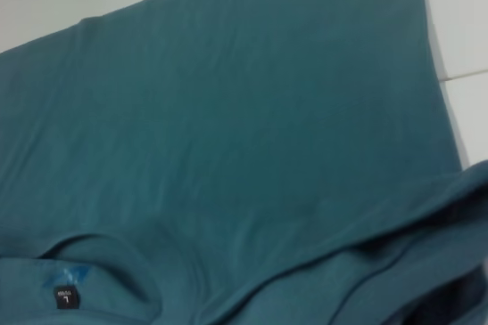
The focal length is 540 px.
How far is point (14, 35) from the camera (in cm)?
72.5
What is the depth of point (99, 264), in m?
0.360
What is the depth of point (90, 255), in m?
0.370
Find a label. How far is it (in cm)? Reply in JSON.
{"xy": [67, 297], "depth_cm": 34.8}
